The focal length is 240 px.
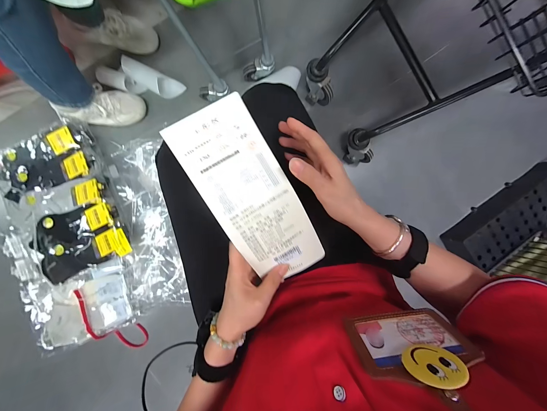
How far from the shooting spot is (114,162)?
72.3 centimetres

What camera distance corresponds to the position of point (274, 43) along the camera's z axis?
31.00 inches

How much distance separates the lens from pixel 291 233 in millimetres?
287

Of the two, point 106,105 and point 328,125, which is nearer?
point 106,105

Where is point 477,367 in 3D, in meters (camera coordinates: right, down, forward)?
(0.161, 0.128, 0.189)

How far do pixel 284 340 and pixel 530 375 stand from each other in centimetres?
20.4

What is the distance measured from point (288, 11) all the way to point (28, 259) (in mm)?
1073

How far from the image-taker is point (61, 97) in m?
0.566

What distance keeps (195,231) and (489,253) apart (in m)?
0.970

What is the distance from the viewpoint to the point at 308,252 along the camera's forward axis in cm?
30.4

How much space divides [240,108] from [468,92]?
58.6 cm

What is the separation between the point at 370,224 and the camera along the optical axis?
0.905 feet

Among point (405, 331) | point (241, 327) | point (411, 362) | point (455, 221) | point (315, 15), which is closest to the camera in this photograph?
point (411, 362)

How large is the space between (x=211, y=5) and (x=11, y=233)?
2.924ft

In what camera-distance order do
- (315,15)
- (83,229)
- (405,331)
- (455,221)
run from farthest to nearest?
1. (455,221)
2. (315,15)
3. (83,229)
4. (405,331)

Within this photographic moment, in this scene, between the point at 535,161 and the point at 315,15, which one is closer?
the point at 315,15

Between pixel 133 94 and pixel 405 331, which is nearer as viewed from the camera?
pixel 405 331

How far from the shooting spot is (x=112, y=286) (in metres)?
0.702

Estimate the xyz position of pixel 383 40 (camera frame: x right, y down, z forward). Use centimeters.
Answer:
(37.0, -55.5, 80.9)

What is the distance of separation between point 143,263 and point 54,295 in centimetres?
25.4

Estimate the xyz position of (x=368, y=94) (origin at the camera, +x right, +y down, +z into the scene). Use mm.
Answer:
(335, -389, 845)

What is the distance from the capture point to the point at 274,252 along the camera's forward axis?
0.287 m

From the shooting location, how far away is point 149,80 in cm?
74.6
